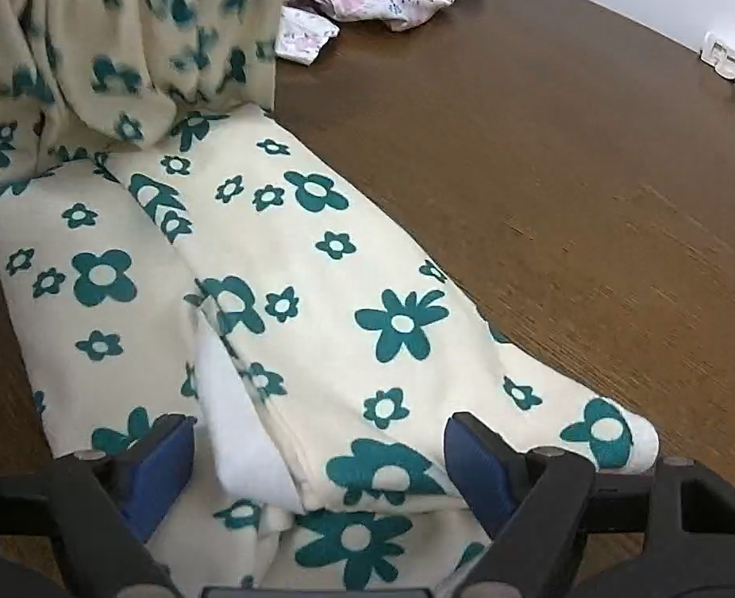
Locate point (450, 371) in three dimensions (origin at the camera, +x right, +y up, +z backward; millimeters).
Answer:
(26, -23, -185)

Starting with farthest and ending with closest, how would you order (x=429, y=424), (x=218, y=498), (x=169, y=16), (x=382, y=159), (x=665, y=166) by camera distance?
(x=665, y=166), (x=382, y=159), (x=169, y=16), (x=429, y=424), (x=218, y=498)

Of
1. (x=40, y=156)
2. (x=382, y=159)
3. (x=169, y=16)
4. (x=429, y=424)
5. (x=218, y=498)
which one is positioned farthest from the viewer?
(x=382, y=159)

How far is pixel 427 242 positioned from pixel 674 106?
0.952ft

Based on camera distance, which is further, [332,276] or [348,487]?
[332,276]

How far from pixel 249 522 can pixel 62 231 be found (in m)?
0.141

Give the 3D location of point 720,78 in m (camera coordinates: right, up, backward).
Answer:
(0.350, 0.211, -0.479)

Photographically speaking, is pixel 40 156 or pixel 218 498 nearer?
pixel 218 498

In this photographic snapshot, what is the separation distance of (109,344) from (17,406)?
0.134 ft

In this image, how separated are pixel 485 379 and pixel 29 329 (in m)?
0.155

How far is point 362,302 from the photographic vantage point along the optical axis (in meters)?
0.202

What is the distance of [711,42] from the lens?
48.9 cm

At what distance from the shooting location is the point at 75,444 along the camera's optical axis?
0.159 meters

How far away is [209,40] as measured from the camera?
22.3 cm

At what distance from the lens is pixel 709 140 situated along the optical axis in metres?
0.375

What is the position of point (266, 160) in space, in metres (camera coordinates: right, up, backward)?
(-0.042, 0.058, -0.245)

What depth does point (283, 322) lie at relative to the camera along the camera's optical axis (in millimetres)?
194

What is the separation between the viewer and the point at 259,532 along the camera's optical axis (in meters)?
0.140

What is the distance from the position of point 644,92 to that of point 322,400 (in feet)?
1.257

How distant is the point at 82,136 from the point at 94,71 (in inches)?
1.55

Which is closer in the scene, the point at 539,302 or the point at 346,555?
the point at 346,555

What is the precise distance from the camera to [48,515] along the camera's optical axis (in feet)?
0.246

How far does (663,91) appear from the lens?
16.59 inches
